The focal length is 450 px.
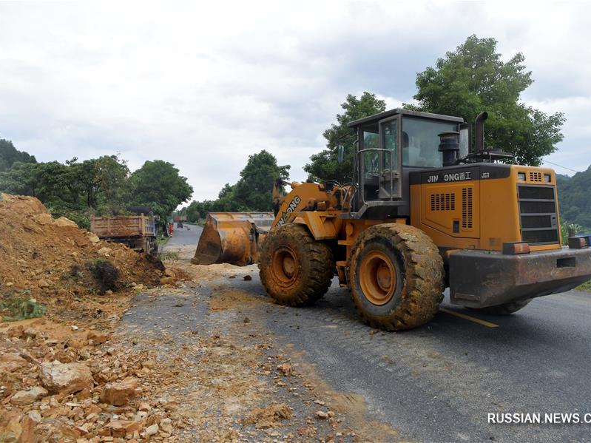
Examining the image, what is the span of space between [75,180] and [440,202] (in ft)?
86.8

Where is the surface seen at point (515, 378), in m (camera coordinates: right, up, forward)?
(2.14, -1.53, 4.39)

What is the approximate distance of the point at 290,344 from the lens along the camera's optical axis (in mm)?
5589

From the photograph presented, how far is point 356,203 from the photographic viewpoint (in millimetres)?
7274

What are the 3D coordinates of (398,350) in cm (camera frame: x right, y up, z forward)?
(119, -150, 520)

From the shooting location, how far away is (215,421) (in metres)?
3.55

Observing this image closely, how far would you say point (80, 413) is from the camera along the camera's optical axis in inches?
138

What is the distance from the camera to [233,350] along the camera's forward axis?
5.33m

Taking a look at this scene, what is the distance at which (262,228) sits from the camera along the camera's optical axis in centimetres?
1101

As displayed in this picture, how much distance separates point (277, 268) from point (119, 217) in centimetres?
794

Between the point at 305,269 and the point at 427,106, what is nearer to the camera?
the point at 305,269

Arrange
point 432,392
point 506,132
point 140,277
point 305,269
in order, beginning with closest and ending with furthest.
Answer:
point 432,392, point 305,269, point 140,277, point 506,132

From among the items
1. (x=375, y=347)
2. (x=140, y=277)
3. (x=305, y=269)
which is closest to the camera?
(x=375, y=347)

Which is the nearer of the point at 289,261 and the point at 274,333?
the point at 274,333

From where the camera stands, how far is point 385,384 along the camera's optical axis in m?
4.30

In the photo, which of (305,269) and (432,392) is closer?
(432,392)

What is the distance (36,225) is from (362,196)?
26.9 ft

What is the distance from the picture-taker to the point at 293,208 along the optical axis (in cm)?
881

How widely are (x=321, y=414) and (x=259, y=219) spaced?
26.9ft

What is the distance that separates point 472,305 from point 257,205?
127 ft

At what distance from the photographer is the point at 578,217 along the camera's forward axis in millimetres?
27064

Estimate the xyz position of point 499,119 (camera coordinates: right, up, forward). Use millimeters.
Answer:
(6670, 3335, 14689)

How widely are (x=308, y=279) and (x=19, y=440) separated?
4.96 m
